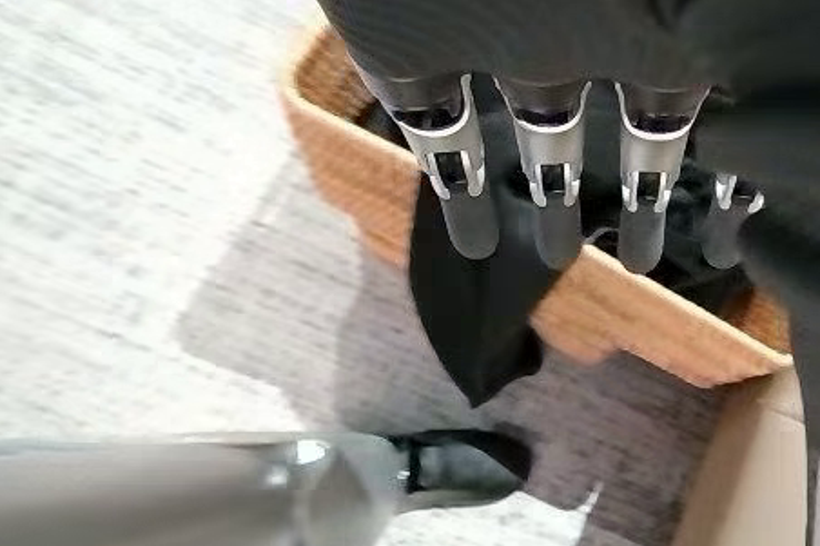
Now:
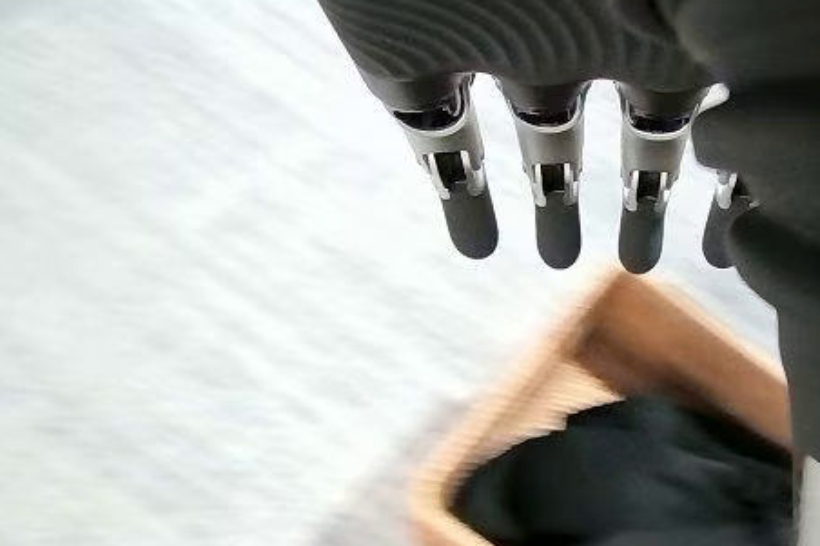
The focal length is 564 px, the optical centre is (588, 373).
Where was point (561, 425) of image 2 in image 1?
hidden
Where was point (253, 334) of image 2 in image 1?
[83, 38]
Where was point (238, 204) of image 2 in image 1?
out of view
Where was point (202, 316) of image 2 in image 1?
[18, 25]
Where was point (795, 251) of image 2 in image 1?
on the gripper
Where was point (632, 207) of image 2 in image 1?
on the gripper
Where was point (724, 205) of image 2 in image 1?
on the gripper
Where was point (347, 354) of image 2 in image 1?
[202, 49]
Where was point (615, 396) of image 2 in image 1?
hidden
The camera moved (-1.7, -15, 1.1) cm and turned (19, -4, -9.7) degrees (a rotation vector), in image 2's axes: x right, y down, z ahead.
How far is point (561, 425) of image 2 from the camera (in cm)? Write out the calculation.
In image 1: hidden, so can't triangulate
Depth by eye ≈ 48.4 cm
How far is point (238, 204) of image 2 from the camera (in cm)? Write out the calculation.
In image 1: out of view, so can't triangulate
Depth by eye ≈ 70.2 cm
